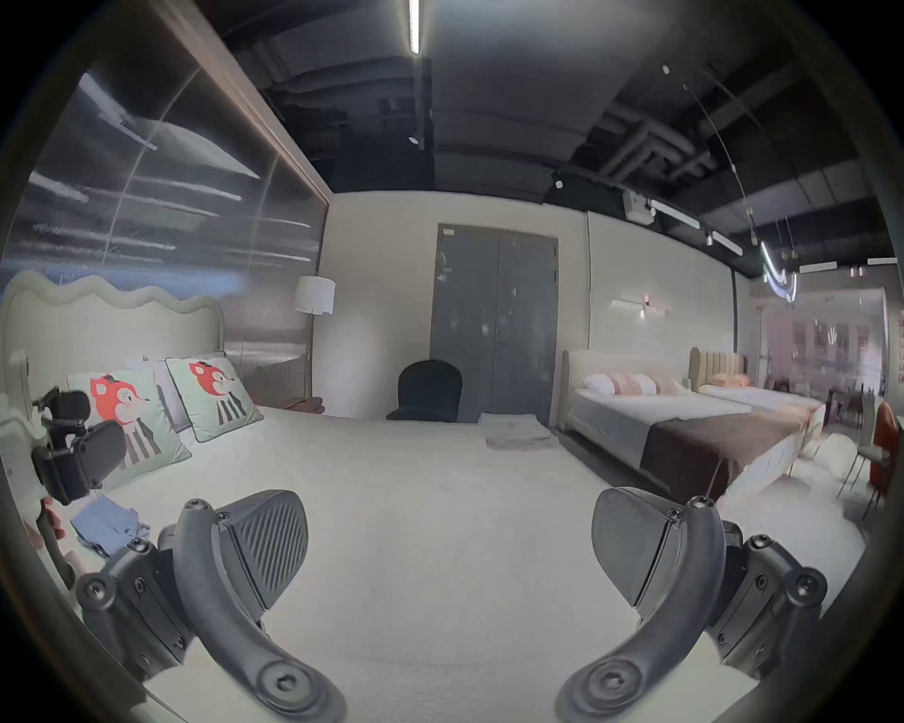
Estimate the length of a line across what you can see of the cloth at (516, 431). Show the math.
True span ≈ 31.2 cm
Opposite edges: (481, 430), (551, 432)
Span in the image = √((551 − 481)² + (432 − 430)²) = 70 px
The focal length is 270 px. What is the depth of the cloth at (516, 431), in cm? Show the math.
Distance from the camera = focal length × true span ÷ span in the image = 270 × 31.2 ÷ 70 = 120.3 cm
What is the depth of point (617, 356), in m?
2.772
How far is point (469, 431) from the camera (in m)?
1.232
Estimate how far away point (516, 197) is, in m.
2.722
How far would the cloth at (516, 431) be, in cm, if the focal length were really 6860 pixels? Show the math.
Distance from the camera = focal length × true span ÷ span in the image = 6860 × 31.2 ÷ 70 = 3057.6 cm
